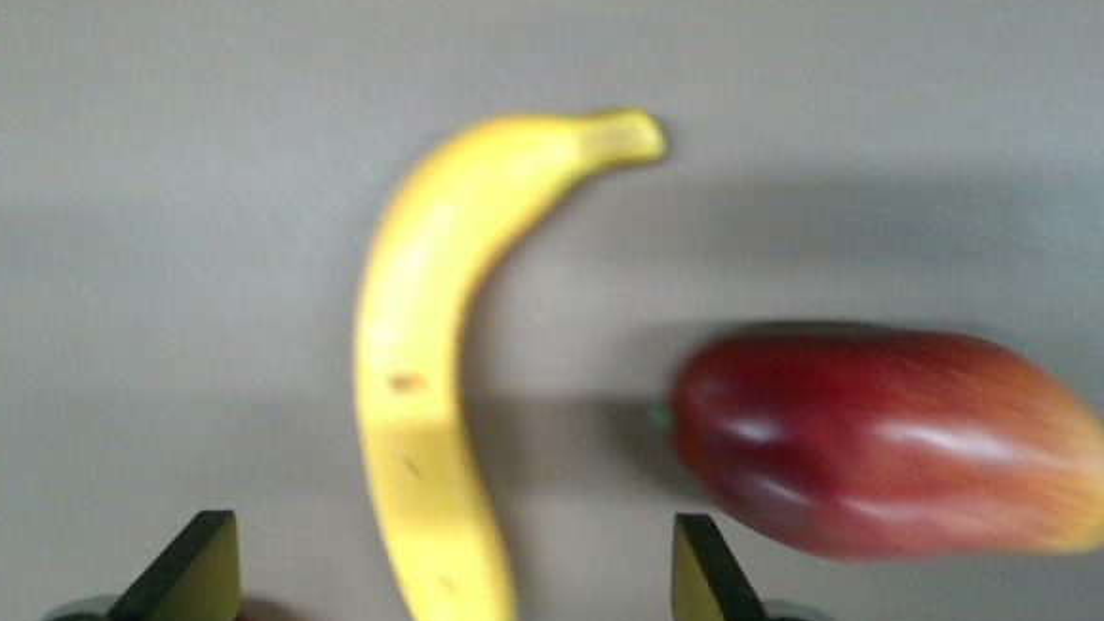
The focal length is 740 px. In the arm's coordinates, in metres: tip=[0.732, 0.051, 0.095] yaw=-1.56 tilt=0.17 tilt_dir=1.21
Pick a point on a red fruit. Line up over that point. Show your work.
Red fruit: pixel (847, 439)
Spot straight below the gripper: (516, 444)
Gap right in the image ≈ 0.094 m
Gap up in the image ≈ 0.017 m
Image right, in the arm's axes = (cos(yaw), sin(yaw)) = (cos(-1.56), sin(-1.56)) = (0.011, -1.000)
Image up, in the arm's axes = (-sin(yaw), cos(yaw)) = (1.000, 0.011)
Move = gap right × image right + gap up × image up = 0.094 × (0.011, -1.000) + 0.017 × (1.000, 0.011) = (0.018, -0.094) m
Goal = tip + move = (0.732, 0.051) + (0.018, -0.094) = (0.750, -0.043) m
Distance to move = √(0.018² + (-0.094)²) = 0.096 m
Already lined up (within 0.02 m)? 0.096 ≥ 0.02, so no
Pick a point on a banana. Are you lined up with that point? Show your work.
Banana: pixel (492, 180)
Spot straight below the gripper: (516, 444)
Gap right in the image ≈ -0.001 m
Gap up in the image ≈ 0.089 m
Image right, in the arm's axes = (cos(yaw), sin(yaw)) = (cos(-1.56), sin(-1.56)) = (0.011, -1.000)
Image up, in the arm's axes = (-sin(yaw), cos(yaw)) = (1.000, 0.011)
Move = gap right × image right + gap up × image up = -0.001 × (0.011, -1.000) + 0.089 × (1.000, 0.011) = (0.089, 0.002) m
Goal = tip + move = (0.732, 0.051) + (0.089, 0.002) = (0.821, 0.053) m
Distance to move = √(0.089² + 0.002²) = 0.089 m
Lined up (within 0.02 m)? 0.089 ≥ 0.02, so no
